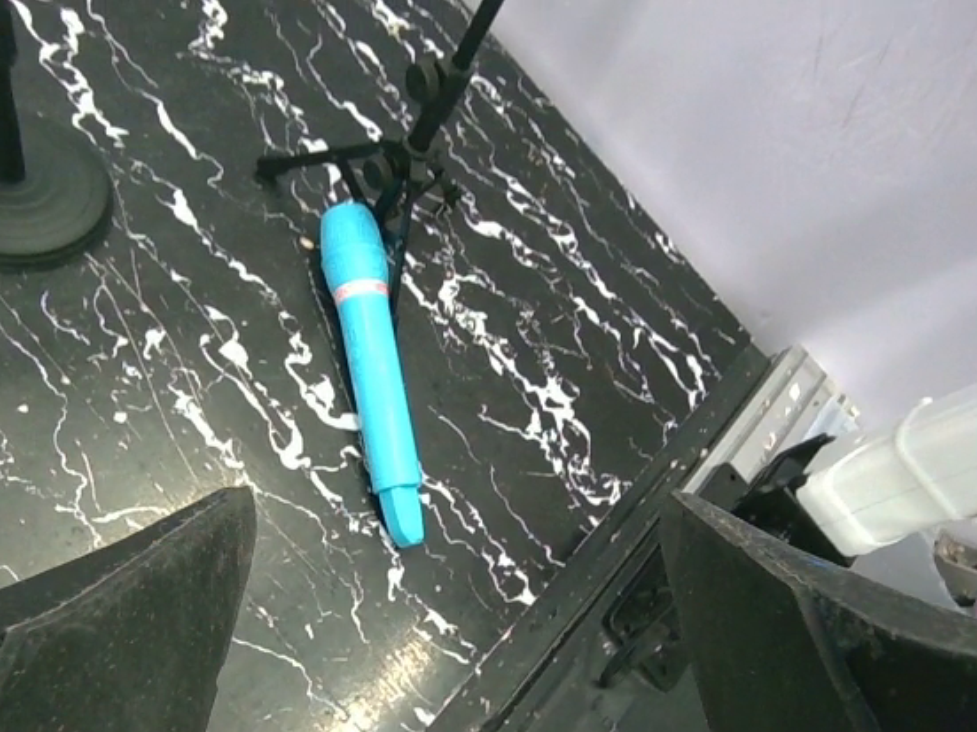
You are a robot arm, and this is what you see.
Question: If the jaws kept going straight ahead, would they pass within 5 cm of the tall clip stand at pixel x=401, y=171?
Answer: no

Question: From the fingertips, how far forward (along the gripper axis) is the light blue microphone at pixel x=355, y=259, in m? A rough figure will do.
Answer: 0.30 m

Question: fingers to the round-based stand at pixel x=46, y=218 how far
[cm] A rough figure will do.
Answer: 38 cm

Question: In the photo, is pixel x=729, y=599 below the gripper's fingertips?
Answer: yes

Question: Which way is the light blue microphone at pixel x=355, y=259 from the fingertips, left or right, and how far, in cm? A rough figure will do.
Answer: left by 7 cm

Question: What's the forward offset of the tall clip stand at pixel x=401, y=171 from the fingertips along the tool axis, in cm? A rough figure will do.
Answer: 33 cm

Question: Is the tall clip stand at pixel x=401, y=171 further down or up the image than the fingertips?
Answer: up

